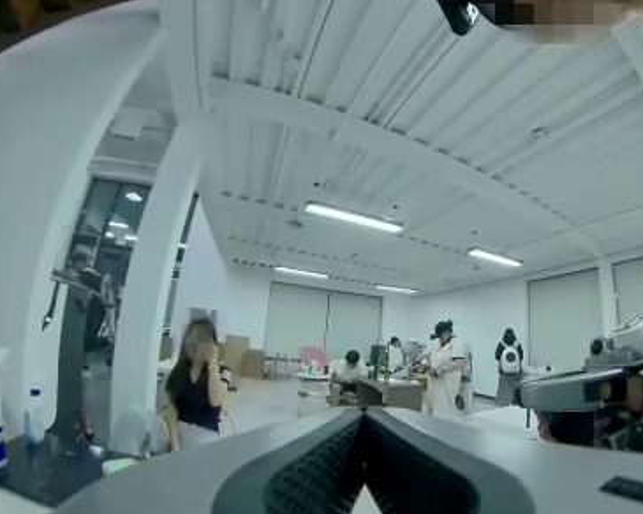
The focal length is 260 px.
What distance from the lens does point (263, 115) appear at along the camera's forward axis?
1.87m

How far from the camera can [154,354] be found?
1.58 meters

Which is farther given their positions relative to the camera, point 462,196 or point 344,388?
point 344,388

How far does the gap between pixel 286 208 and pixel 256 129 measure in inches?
59.55

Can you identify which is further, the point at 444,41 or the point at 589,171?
the point at 589,171

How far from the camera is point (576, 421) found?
0.522 ft

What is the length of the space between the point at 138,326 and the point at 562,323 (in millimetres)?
5883

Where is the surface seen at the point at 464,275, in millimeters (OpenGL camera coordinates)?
(2996, -362, -5088)

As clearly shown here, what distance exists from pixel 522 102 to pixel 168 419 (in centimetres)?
312.9

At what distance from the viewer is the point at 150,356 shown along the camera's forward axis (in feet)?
4.99

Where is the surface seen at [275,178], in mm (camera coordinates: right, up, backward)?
(-540, 915, -3078)

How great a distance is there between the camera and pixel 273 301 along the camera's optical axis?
5953mm

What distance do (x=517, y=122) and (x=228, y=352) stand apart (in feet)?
20.91

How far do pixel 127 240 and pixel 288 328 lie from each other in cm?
500.7

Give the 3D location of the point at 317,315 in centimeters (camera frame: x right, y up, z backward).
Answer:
(-9.4, -134.0, -595.2)

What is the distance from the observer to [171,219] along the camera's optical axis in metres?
1.76

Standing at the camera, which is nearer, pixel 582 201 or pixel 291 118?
pixel 291 118

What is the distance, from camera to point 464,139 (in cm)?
202.4

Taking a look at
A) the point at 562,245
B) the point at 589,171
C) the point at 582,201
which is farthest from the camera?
the point at 562,245

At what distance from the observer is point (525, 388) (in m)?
0.18

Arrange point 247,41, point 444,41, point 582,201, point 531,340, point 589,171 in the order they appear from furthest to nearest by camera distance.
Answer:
1. point 531,340
2. point 582,201
3. point 589,171
4. point 247,41
5. point 444,41

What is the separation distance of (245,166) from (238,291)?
401.5cm

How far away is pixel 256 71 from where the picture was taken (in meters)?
1.74
